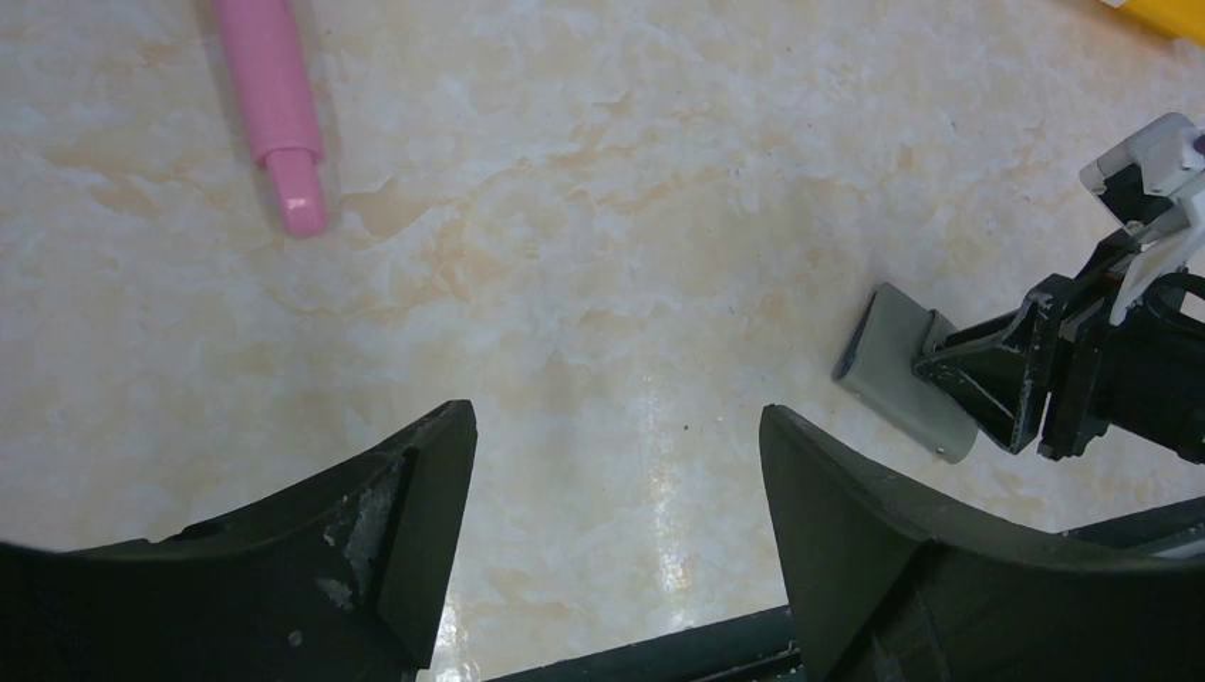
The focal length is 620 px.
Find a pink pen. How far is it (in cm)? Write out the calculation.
Position in the image: (262, 43)
Edges: (245, 122), (313, 104)
Size in the image = √((313 − 245)² + (122 − 104)²) = 70 px
Physical size ≈ 3.1 cm
Distance = focal length × physical size / size in the image = 620 × 3.1 / 70 = 27.5 cm
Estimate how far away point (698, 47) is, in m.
0.39
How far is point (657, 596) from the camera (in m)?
0.34
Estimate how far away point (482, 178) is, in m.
0.33
